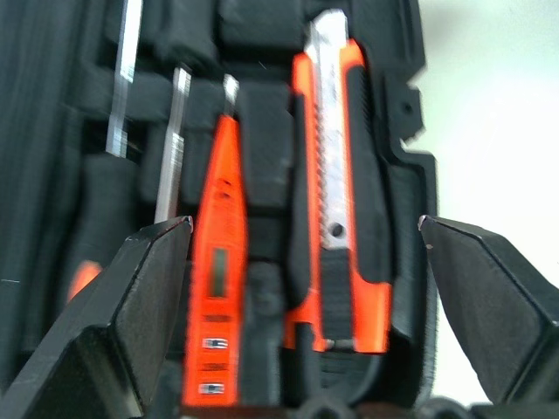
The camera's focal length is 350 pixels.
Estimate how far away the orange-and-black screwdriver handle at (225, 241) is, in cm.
12.5
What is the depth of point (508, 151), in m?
0.163
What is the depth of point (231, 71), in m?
0.149
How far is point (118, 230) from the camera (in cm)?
12.0
